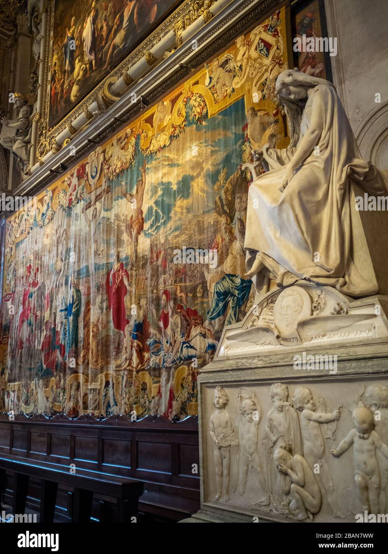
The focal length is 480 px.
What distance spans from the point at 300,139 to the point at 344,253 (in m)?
1.26

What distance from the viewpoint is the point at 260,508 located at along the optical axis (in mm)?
3427

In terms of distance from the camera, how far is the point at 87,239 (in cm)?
903

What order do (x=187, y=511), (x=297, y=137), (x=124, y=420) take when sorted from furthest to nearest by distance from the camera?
(x=124, y=420)
(x=187, y=511)
(x=297, y=137)

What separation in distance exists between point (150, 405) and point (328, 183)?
4201 millimetres

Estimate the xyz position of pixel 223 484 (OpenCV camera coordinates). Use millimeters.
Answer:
(229, 1608, 3758)

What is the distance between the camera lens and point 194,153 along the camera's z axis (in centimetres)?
688

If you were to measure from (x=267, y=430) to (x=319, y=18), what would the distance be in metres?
4.86

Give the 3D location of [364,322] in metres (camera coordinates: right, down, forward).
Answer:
(1.11, 0.30, 3.17)

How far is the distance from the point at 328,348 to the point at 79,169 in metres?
7.84

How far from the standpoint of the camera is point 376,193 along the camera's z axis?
149 inches

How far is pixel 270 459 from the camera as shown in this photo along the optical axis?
11.2ft

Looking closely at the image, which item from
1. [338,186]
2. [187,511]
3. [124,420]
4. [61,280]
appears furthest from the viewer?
[61,280]

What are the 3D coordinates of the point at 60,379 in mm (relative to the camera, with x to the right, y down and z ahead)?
(-2485, 1916, 9042)

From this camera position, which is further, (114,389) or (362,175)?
(114,389)

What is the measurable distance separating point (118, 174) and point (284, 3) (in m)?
3.83

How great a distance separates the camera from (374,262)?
11.4 feet

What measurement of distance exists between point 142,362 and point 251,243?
3.51 meters

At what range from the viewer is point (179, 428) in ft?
20.0

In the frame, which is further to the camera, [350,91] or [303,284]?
[350,91]

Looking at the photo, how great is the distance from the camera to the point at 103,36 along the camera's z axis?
9.89 metres

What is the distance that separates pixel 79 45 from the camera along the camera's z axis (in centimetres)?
1083
